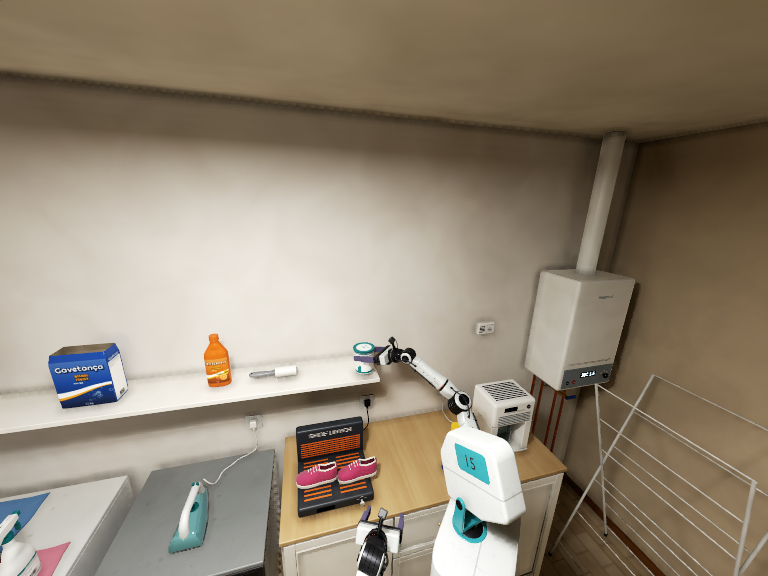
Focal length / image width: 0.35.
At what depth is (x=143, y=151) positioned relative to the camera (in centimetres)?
118.9

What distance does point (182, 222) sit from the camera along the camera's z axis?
4.238ft

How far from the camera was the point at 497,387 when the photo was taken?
166.2 cm

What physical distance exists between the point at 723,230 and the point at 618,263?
0.53 meters

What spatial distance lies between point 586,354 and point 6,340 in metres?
2.86

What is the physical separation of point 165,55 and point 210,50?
0.519ft

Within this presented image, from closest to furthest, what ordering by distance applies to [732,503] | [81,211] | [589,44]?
[589,44] → [81,211] → [732,503]

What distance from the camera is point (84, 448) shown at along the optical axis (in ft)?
4.72

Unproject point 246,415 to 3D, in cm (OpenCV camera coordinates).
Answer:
(-75.6, 70.1, 161.9)

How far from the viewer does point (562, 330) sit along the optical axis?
173.4 cm

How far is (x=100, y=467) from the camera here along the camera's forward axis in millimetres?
1485

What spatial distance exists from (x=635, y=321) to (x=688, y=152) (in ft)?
3.27

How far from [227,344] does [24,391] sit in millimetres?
843

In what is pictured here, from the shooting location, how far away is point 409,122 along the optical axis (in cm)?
143.0

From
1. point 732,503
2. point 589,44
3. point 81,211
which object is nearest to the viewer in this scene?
point 589,44

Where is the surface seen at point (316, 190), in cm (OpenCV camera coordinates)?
(-32.1, -46.4, 140.2)

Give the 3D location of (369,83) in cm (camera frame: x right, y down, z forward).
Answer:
(-5.1, -71.5, 103.0)

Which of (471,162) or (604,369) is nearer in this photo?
(471,162)

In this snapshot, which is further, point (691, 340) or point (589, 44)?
point (691, 340)

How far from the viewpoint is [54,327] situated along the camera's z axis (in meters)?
1.27

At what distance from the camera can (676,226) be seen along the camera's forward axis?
65.48 inches

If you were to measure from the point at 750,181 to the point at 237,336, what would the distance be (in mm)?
2574

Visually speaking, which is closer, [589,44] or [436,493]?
[589,44]
